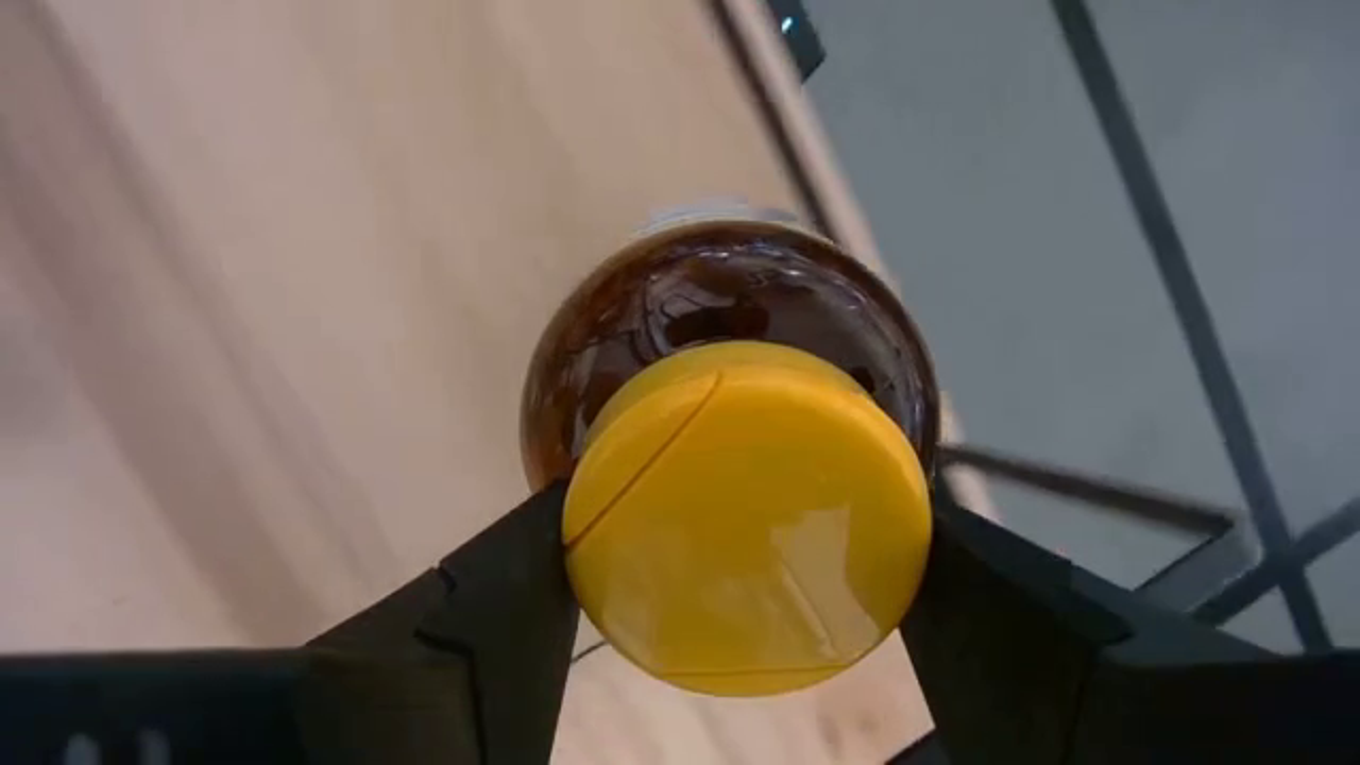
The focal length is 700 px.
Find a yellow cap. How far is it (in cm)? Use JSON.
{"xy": [749, 517], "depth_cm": 8.5}
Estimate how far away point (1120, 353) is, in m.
1.322
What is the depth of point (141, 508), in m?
0.270
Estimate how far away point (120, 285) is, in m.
0.265
